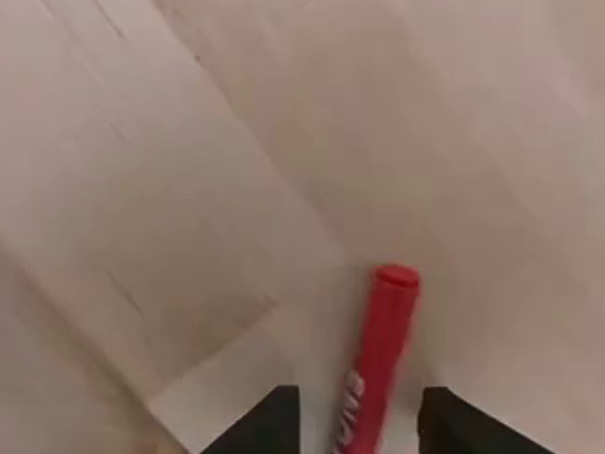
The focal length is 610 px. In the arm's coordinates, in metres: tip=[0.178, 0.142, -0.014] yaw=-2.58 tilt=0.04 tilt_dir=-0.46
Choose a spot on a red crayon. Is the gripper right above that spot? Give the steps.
Red crayon: pixel (394, 281)
Where the gripper would land: (367, 408)
Gap right in the image ≈ 0.004 m
Gap up in the image ≈ 0.025 m
Image right, in the arm's axes = (cos(yaw), sin(yaw)) = (cos(-2.58), sin(-2.58)) = (-0.846, -0.533)
Image up, in the arm's axes = (-sin(yaw), cos(yaw)) = (0.533, -0.846)
Move = gap right × image right + gap up × image up = 0.004 × (-0.846, -0.533) + 0.025 × (0.533, -0.846) = (0.010, -0.023) m
New position = tip + move = (0.178, 0.142) + (0.010, -0.023) = (0.188, 0.119) m
Distance to move = √(0.010² + (-0.023)²) = 0.025 m
Lined up (within 0.02 m)? 0.025 ≥ 0.02, so no
